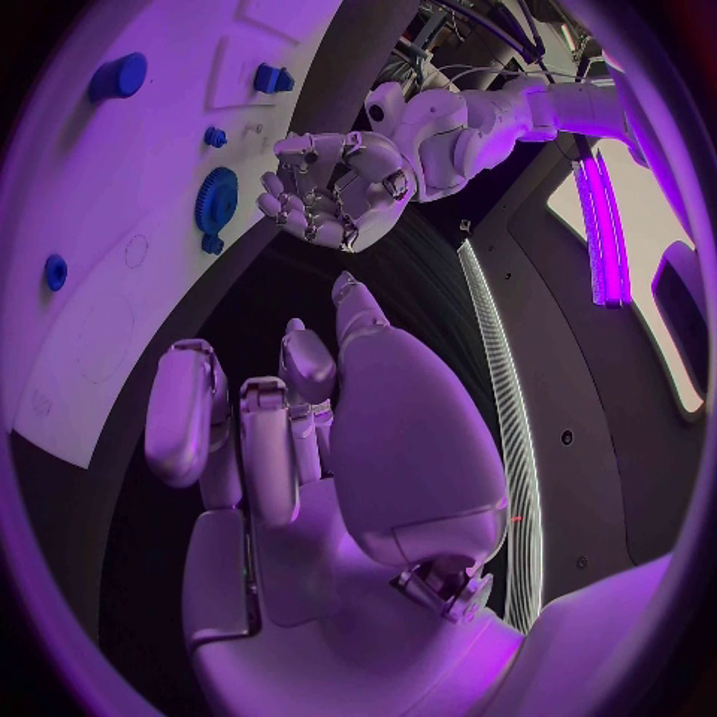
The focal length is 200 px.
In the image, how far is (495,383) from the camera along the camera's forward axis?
5.144 feet

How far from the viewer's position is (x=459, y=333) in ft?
4.978

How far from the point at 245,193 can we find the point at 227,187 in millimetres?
73

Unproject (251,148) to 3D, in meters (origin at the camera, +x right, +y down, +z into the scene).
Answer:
(-0.121, -0.197, 0.172)

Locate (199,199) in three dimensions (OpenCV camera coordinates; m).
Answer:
(-0.149, -0.121, 0.138)

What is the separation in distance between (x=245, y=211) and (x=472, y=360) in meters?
1.714

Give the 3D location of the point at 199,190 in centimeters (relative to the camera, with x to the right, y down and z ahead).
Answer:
(-14.7, -12.7, 13.4)

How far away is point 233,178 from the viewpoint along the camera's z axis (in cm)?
16.2

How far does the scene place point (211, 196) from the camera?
14.5cm

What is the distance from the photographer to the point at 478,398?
1.325m

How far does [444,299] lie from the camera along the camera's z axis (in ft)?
5.217

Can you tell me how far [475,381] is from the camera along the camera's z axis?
1.395 m

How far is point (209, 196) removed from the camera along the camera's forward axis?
0.143m

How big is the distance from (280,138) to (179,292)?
211mm

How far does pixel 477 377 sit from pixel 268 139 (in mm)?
1711

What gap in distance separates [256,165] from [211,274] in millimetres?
140

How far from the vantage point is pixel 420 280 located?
142.8 cm
